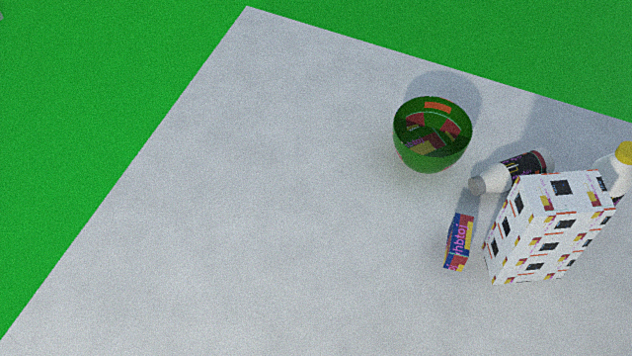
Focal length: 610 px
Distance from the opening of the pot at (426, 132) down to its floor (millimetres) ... 61 millimeters
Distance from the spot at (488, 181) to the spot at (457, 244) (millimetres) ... 134 millimeters
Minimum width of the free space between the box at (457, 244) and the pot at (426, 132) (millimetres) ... 86 millimeters
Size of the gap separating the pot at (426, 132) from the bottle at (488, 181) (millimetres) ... 33 millimeters
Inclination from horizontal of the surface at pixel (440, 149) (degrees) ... 0°
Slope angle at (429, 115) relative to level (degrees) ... 74°
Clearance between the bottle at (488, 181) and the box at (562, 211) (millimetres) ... 78 millimeters
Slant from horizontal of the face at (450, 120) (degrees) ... 77°
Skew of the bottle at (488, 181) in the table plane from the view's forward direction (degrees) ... 66°
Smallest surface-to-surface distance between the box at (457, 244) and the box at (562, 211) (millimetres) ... 24 millimeters
